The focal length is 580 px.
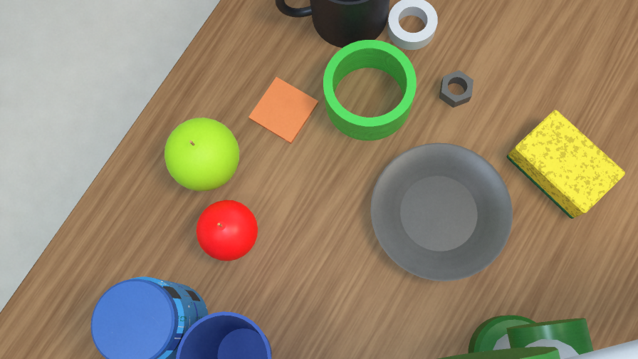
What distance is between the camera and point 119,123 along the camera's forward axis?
139.2 cm

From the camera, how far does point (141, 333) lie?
1.562 ft

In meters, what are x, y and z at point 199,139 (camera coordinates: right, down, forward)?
(-0.116, -0.039, 0.561)

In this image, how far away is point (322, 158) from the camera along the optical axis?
2.041 ft

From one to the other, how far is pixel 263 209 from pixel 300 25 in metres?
0.217

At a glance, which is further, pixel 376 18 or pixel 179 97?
pixel 179 97

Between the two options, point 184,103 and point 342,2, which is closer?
point 342,2

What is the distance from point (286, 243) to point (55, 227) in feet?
3.073

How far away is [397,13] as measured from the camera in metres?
0.637

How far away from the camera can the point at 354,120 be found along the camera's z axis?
1.902 feet

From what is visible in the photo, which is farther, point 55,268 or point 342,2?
point 55,268

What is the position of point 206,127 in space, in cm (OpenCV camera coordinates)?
(-11.1, -5.1, 56.9)

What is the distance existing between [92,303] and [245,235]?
18.4cm

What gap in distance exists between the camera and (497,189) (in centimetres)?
58.7

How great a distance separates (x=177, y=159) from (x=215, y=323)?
0.528 feet

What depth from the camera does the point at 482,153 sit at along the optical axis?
2.014 feet

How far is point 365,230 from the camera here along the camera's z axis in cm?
60.1
